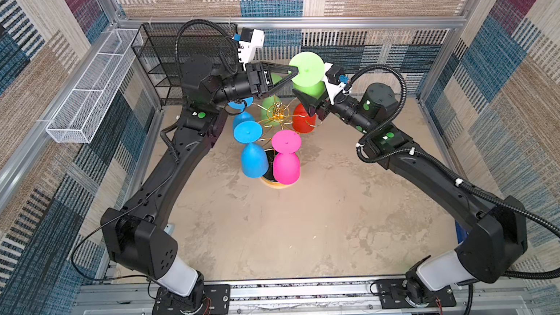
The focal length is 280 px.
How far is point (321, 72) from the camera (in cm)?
57.1
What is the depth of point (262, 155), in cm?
76.3
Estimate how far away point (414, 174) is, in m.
0.532
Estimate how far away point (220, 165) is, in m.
1.020
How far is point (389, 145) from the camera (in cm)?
56.7
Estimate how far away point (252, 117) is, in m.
0.867
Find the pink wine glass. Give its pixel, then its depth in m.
(286, 142), 0.710 m
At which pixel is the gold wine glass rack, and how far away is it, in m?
(276, 120), 0.777 m
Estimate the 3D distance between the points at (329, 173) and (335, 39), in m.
0.505
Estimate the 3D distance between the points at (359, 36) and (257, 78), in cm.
65.9
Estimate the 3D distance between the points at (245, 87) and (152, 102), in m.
0.777
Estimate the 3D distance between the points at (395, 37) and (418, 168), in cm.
69.2
